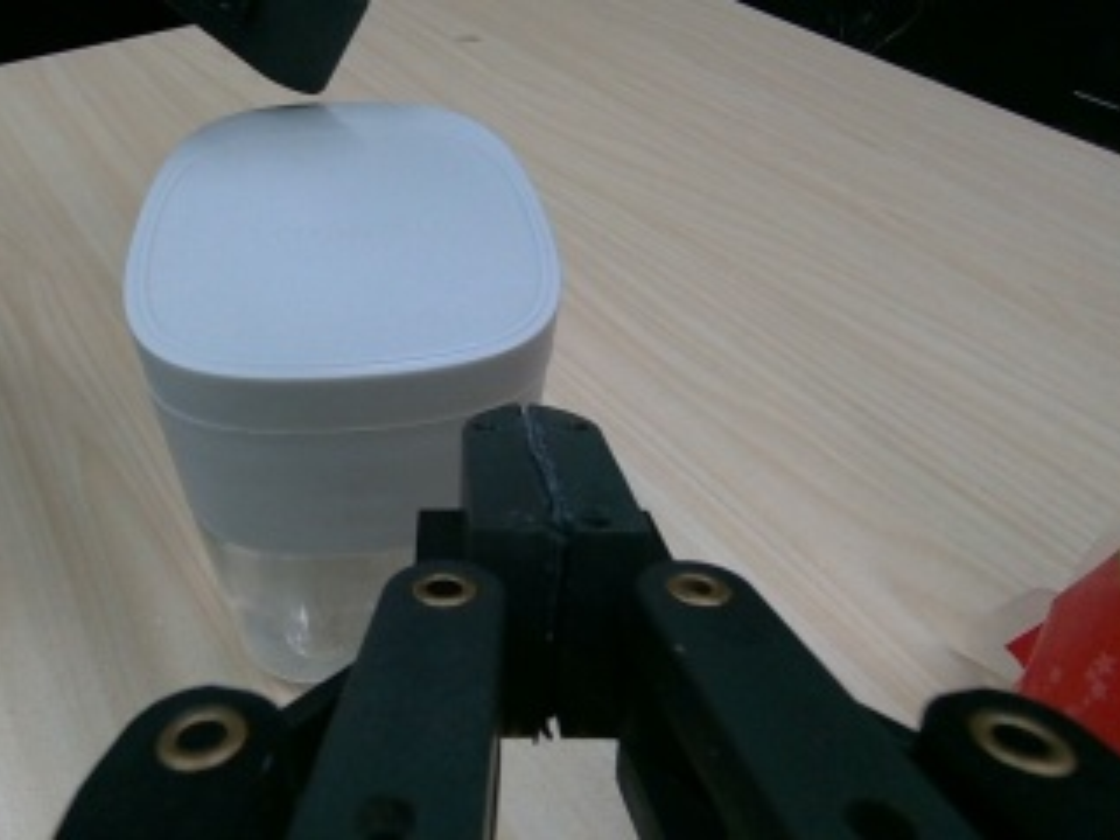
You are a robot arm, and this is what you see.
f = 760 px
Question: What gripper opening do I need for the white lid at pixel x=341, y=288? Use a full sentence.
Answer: To grasp the white lid at pixel x=341, y=288, the gripper must open about 7.3 cm.

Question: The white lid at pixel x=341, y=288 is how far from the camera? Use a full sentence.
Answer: The white lid at pixel x=341, y=288 has a depth from the camera of 12.6 cm.

